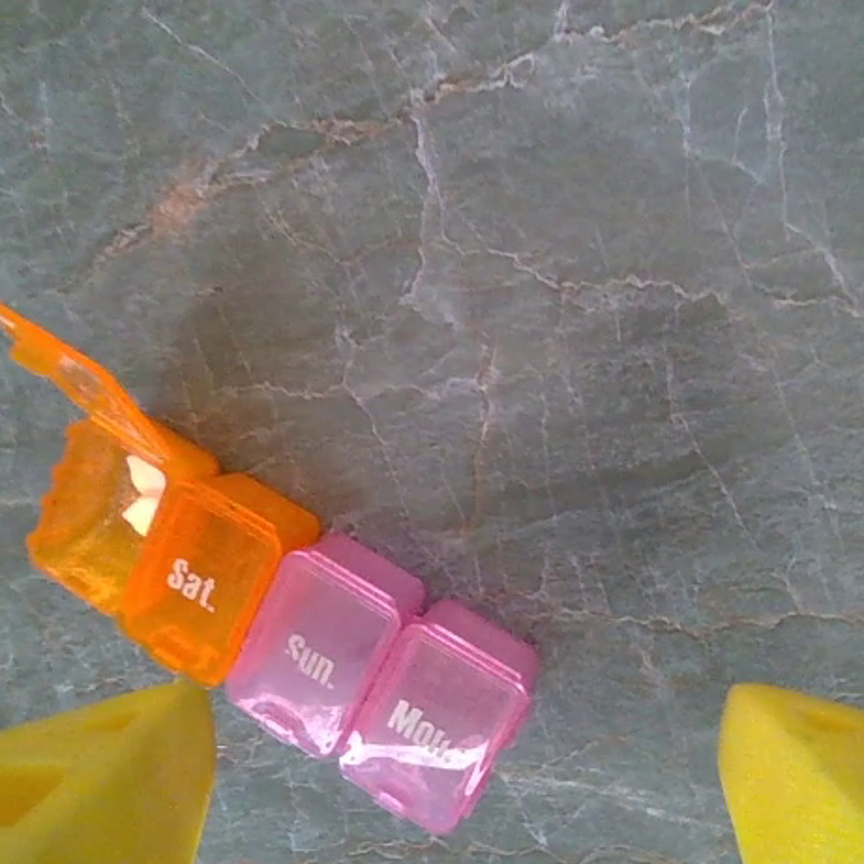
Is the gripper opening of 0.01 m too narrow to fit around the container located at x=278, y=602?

yes

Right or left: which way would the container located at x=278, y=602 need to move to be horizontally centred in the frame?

right

